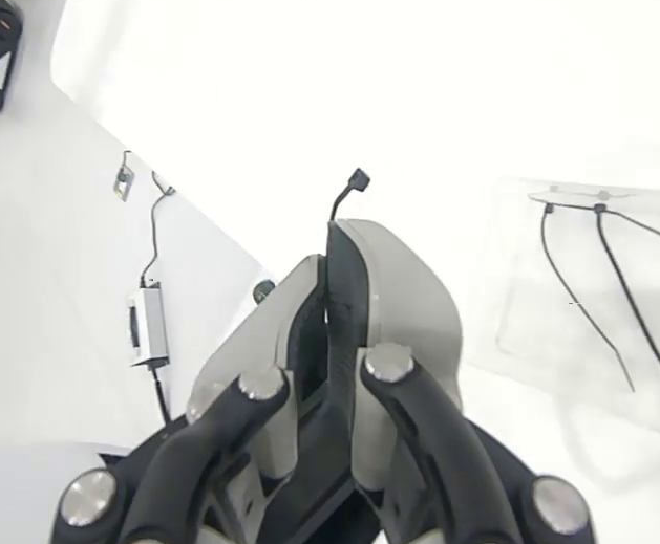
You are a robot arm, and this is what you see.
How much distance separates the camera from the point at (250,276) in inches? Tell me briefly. It's 52.5 inches away.
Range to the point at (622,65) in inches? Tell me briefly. Roughly 8.9 inches from the viewpoint.
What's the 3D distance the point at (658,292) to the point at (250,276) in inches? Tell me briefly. 46.4 inches or so.
